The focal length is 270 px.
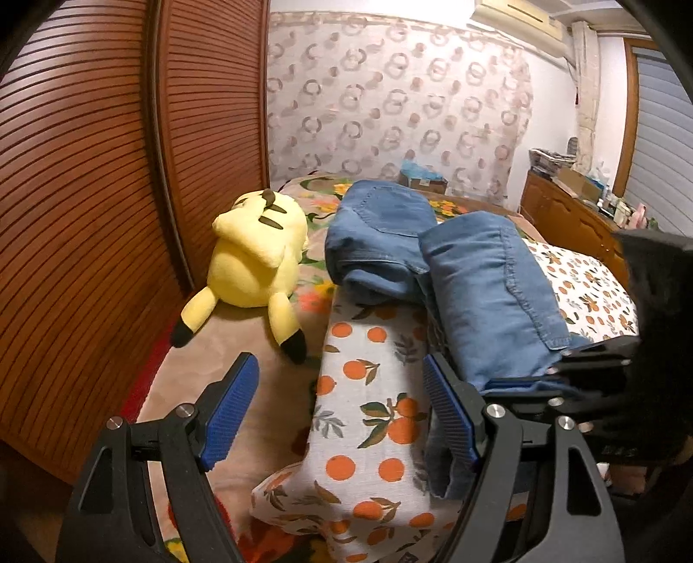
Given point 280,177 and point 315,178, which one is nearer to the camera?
point 315,178

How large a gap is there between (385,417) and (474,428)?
0.150 metres

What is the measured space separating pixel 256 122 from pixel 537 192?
2134 mm

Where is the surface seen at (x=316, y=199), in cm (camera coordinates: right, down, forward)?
(-10.1, -41.0, 115.0)

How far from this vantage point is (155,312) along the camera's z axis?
0.620 metres

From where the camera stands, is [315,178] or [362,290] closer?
[362,290]

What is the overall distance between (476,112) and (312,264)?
189.7 centimetres

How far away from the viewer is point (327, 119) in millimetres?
1772

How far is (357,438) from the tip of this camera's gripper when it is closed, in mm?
97

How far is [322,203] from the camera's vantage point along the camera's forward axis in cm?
111.8

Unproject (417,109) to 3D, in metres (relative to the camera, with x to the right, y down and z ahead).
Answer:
(0.593, -1.370, 1.632)

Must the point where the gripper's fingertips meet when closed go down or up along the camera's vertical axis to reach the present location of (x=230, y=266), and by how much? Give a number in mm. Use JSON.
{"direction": "up", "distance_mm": 89}

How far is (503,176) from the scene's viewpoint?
1789 mm

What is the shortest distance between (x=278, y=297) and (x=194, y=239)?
367 mm

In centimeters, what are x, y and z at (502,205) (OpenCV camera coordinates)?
(141.8, -74.3, 194.2)

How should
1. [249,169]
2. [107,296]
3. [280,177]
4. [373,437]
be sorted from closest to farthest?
[373,437] → [107,296] → [249,169] → [280,177]

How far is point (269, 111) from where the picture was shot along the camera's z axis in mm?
1762

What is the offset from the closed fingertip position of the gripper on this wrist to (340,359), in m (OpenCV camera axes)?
(0.002, 0.028, 0.113)

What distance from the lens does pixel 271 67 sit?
1500mm

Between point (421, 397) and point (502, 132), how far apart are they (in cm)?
228.6

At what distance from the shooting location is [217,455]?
0.216 feet

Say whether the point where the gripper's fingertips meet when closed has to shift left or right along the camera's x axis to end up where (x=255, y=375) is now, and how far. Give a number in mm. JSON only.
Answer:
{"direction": "left", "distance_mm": 35}

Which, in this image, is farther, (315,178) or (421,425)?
(315,178)

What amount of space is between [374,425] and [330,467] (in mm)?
50

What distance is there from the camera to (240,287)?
1.825 feet

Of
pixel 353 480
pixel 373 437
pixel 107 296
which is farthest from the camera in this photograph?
pixel 107 296

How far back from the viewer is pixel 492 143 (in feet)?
5.440
